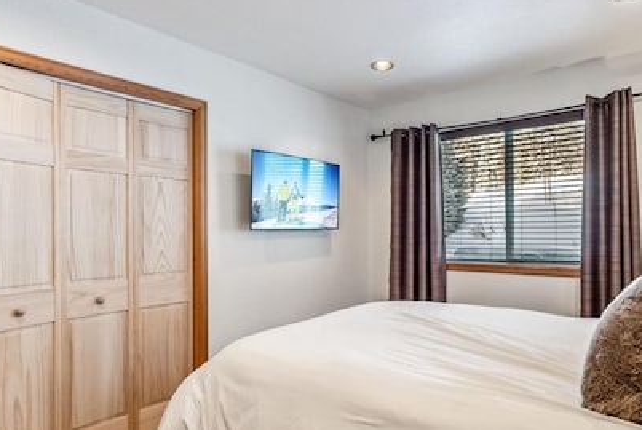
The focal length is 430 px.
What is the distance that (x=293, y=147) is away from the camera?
3542 millimetres

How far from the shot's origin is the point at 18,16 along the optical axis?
220 centimetres

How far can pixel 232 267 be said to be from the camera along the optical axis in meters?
3.03

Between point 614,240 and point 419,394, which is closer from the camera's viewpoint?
point 419,394

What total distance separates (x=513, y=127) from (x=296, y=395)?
2837 mm

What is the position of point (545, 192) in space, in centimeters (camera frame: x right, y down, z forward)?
(173, -16, 327)

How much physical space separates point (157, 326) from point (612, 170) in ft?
10.2

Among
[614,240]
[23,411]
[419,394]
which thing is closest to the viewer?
[419,394]

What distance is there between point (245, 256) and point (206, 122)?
0.94 meters

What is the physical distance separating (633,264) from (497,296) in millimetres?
975

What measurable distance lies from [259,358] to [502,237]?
8.34 ft

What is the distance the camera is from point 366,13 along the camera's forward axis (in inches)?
96.1

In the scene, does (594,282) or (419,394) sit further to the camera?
(594,282)

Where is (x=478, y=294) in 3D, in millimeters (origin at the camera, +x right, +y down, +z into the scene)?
(1311, 670, 3478)

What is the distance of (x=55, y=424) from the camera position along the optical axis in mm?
2180

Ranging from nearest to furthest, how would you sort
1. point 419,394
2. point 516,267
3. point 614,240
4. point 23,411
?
point 419,394, point 23,411, point 614,240, point 516,267

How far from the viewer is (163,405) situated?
2.68 meters

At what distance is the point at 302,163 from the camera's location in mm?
3450

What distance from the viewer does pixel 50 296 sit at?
221 cm

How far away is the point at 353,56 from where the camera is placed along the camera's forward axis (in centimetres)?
303

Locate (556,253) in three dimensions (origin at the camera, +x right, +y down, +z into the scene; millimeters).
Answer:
(1792, 297, 3182)

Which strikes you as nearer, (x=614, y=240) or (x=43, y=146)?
(x=43, y=146)

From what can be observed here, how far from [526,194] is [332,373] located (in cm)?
259
